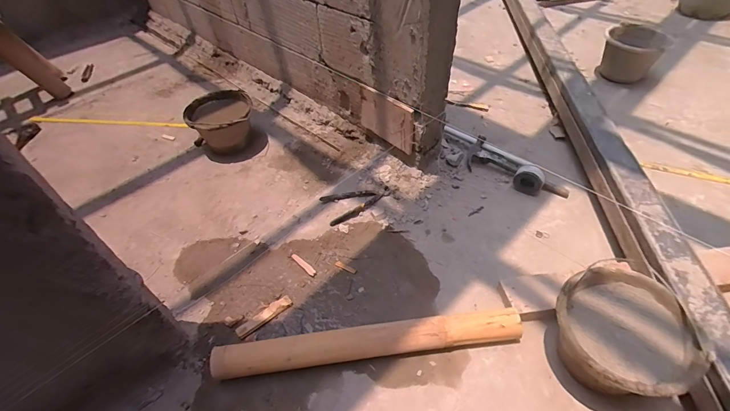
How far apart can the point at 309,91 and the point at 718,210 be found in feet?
4.454

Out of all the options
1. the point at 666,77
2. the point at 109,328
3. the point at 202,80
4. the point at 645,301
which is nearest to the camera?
the point at 109,328

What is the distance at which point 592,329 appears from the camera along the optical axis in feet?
2.356

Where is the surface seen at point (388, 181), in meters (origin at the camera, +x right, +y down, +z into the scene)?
(0.075, -0.077, 1.173)

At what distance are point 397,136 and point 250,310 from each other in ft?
2.145

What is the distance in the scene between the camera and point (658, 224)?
0.862m

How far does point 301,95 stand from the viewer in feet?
4.946

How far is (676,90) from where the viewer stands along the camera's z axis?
56.95 inches

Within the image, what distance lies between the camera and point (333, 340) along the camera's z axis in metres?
0.798

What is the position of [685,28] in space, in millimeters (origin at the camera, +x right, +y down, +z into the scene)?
(1533, -848, 1763)

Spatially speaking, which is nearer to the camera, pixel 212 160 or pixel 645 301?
pixel 645 301

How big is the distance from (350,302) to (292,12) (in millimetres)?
974

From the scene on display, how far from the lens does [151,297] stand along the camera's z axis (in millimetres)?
721

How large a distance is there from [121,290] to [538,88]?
159.3 cm

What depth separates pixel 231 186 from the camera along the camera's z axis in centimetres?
122.9

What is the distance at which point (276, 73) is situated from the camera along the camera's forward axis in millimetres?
1592

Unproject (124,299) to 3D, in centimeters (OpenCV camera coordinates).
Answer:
(-42.1, 16.5, 64.5)

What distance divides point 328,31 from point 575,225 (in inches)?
37.29

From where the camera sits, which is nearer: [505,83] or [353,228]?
[353,228]

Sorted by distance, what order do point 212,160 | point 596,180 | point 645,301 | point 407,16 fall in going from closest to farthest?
point 645,301, point 407,16, point 596,180, point 212,160

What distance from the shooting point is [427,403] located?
2.464 ft

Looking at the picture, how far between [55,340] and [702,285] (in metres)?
1.170

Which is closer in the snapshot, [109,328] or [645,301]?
[109,328]
